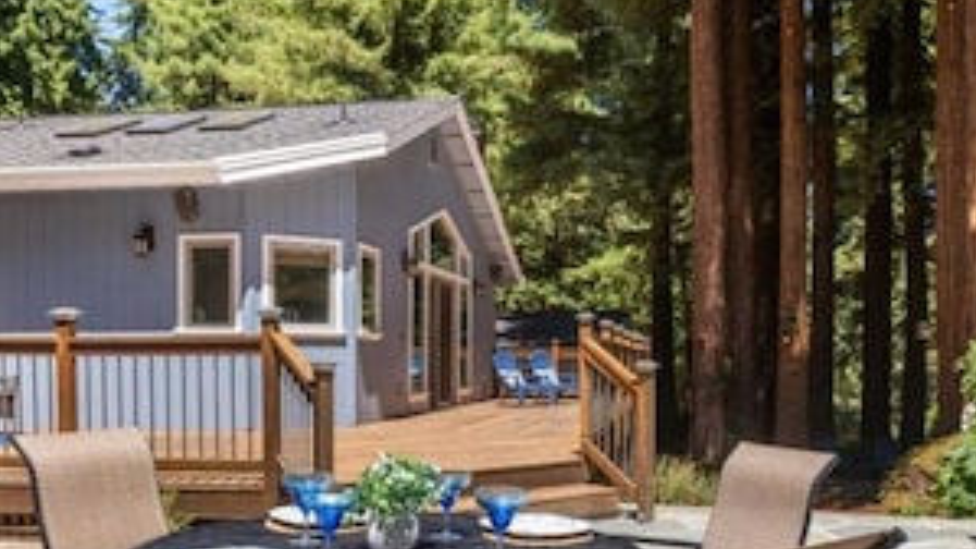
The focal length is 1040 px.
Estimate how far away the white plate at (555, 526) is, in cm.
311.2
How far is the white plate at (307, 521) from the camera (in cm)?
326.6
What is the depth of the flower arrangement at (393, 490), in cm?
295.9
